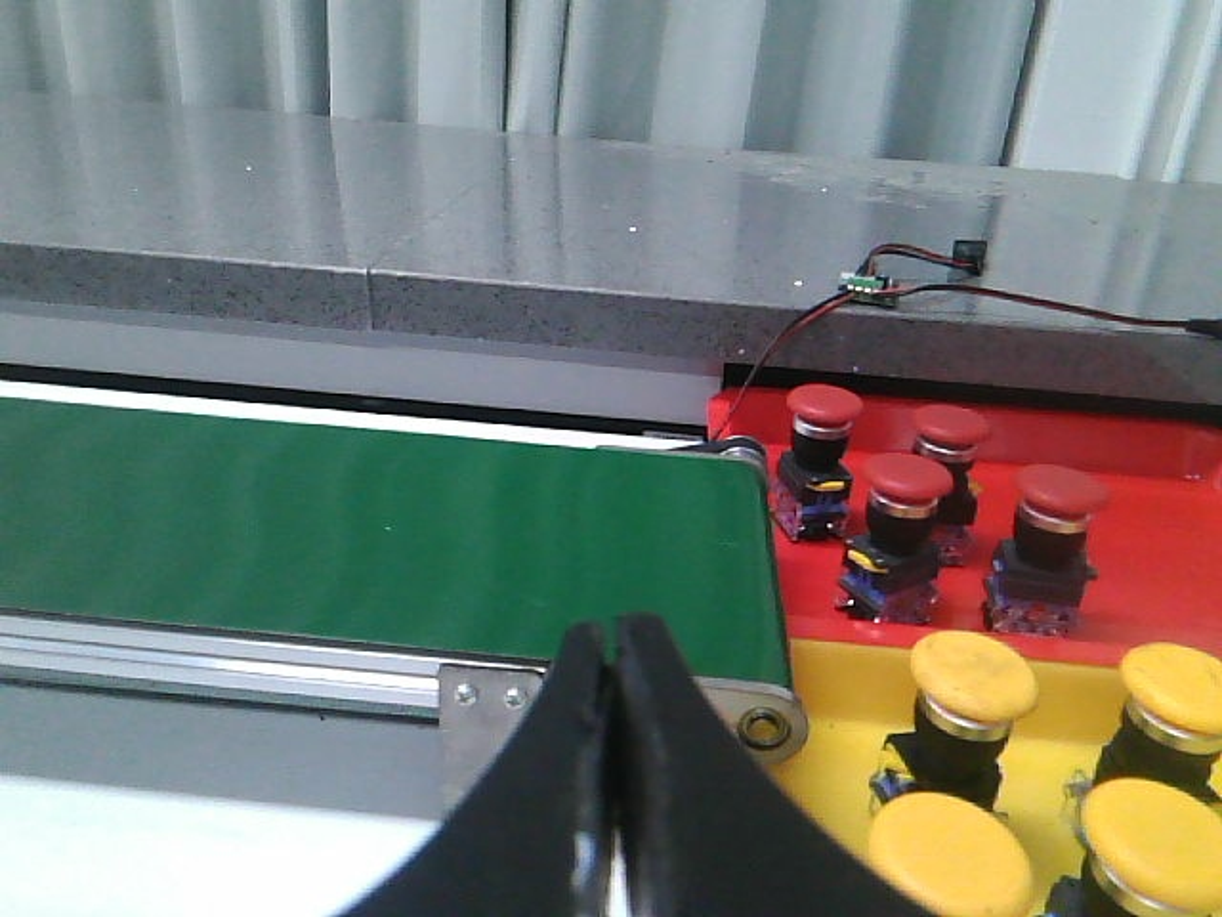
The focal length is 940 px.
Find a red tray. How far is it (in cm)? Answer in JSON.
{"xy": [1156, 539], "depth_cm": 51.6}
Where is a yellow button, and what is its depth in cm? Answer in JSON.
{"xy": [978, 679], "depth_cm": 28.8}
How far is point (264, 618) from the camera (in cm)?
30.7
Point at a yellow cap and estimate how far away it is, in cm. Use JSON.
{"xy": [940, 849], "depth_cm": 23.0}
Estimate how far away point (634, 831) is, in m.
0.084
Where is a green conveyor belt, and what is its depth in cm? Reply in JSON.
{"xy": [252, 526], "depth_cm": 35.6}
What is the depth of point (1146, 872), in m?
0.228
